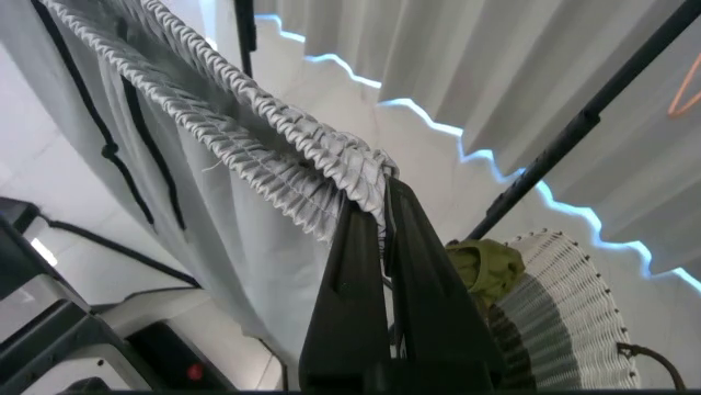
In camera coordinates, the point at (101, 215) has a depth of 109.9 centimetres.
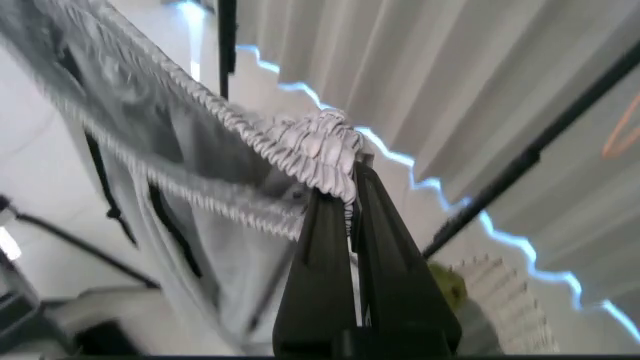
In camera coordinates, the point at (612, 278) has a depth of 114.4 centimetres.
